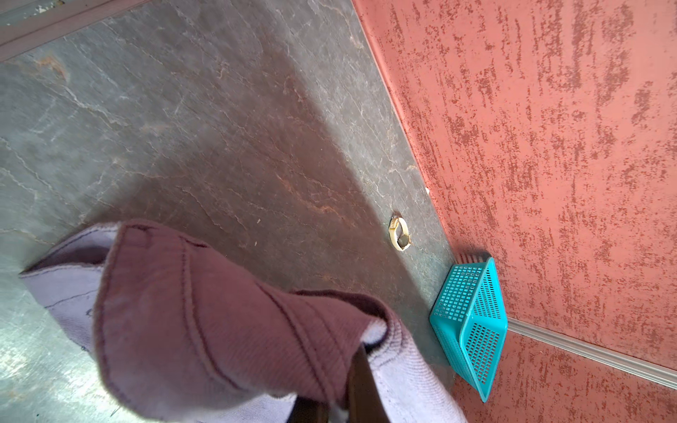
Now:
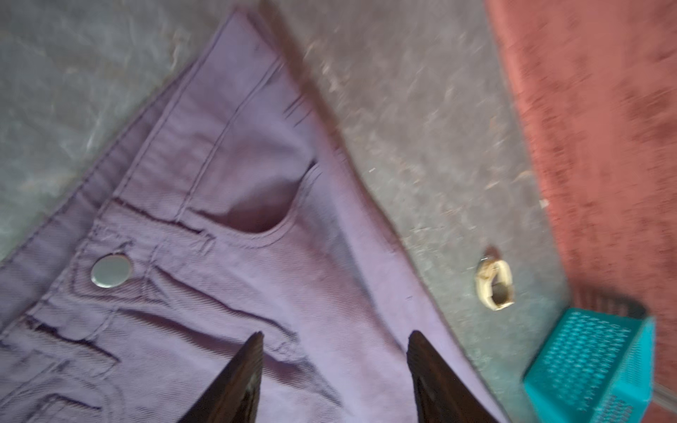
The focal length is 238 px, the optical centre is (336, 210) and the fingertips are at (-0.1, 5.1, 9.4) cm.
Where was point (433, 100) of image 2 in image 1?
[353, 115]
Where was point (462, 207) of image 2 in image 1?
[375, 182]
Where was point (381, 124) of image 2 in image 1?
[325, 123]
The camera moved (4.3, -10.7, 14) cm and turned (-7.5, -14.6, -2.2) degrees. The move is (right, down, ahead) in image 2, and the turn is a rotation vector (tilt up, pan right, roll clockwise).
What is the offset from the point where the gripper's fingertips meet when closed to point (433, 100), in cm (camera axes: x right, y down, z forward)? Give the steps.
In image 1: (353, 115)
Lens distortion: small, but non-square pixels can throw off triangulation
Depth by eye ≈ 25.0 cm
Right of the camera ≈ 10.2 cm
Down from the camera ≈ -10.7 cm
From the fingertips = (right, down, depth) - fingertips = (10.2, -10.7, 25.0) - (-0.1, 5.1, 9.4) = (10.3, -15.8, 15.6) cm
Is that point where the fingertips would close? no
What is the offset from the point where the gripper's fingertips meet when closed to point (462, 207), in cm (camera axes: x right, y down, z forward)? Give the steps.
In image 1: (375, 182)
Lens distortion: small
Corrected for the turn = (375, 182) rotated by (7.5, 14.6, 2.2) degrees = (445, 149)
Shift in y = 149 - 207 = -58 px
Pixels from centre = 149 - 210 = -61 px
Depth = (focal length * move down - pixels from centre * move ahead) / shift = (238 * (-10.7) - (-61) * 14) / (-58) = (-2546.6 - (-854)) / (-58) = -1692.6 / (-58) = 29.2 cm
Right of the camera = (x - centre x) * depth / focal length = (462 - 336) * 29.2 / 238 = 15.5 cm
Down from the camera = (y - centre y) * depth / focal length = (207 - 210) * 29.2 / 238 = -0.4 cm
From the fingertips = (right, down, depth) - fingertips = (15.5, -0.4, 29.2) - (-0.1, 5.1, 9.4) = (15.6, -5.5, 19.8) cm
Is that point where the fingertips would close? no
